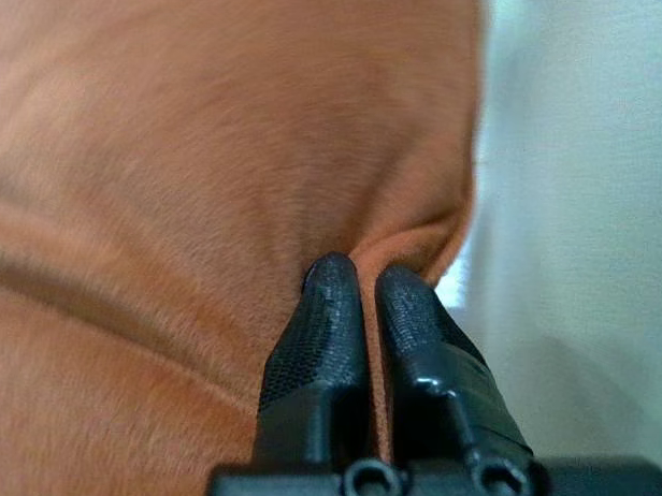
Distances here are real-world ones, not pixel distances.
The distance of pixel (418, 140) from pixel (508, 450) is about 8cm.
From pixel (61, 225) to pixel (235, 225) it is 4cm.
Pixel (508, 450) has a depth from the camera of 6cm.
